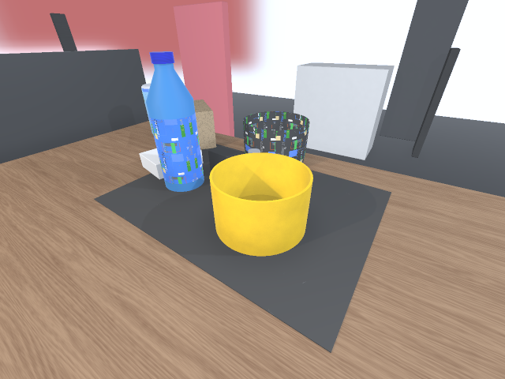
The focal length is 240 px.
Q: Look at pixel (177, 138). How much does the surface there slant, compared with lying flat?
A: 90 deg
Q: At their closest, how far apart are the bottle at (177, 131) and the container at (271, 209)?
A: 7.7 cm
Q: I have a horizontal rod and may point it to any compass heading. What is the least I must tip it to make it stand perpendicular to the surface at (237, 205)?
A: 0 deg
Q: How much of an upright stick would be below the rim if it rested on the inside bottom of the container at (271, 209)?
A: 6.9 cm
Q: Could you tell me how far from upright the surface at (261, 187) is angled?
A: 0 deg
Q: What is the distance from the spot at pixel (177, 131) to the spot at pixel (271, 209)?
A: 19.4 cm
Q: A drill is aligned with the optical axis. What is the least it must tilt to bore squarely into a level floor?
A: 58 deg
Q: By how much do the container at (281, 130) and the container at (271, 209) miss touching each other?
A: 7.7 cm
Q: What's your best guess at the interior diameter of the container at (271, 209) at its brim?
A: 11.7 cm
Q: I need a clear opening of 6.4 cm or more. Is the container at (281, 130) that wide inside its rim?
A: yes
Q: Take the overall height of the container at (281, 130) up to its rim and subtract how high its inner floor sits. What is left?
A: 8.1 cm
